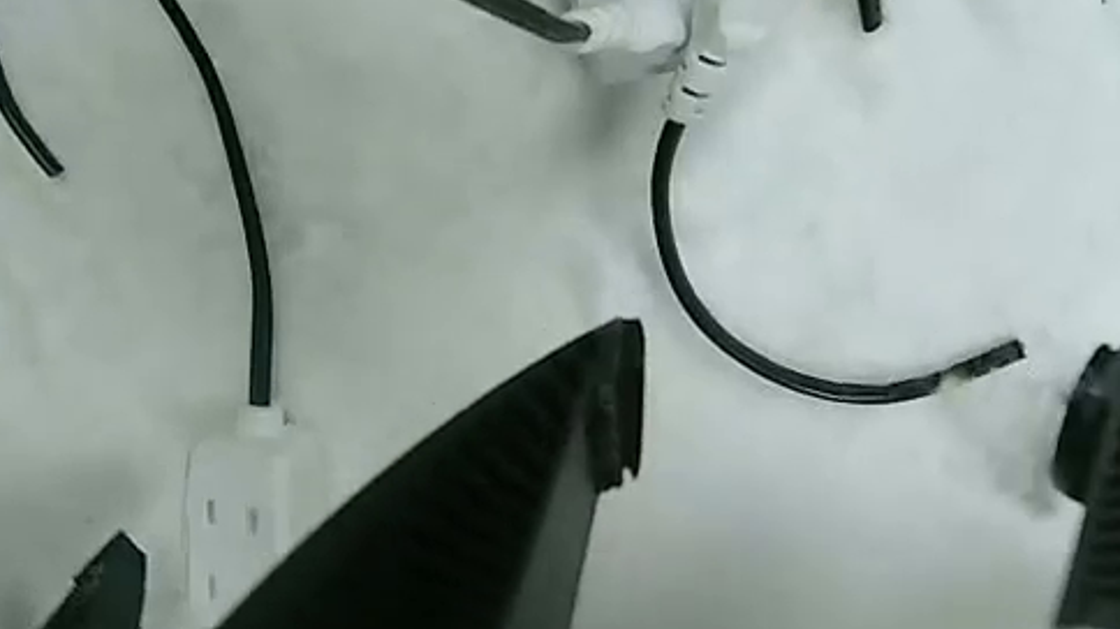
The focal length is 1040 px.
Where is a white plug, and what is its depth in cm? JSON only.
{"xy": [260, 479], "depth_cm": 27.4}
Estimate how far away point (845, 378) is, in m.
0.239
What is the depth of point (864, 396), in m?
0.235
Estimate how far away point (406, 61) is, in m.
0.239
